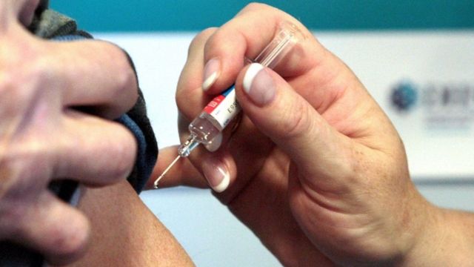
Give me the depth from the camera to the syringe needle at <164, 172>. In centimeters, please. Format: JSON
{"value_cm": 41.3}
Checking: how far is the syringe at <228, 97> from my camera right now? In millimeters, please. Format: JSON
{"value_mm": 392}
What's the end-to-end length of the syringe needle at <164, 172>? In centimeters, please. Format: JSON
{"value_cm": 1.8}
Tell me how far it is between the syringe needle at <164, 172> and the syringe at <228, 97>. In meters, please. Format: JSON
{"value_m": 0.048}
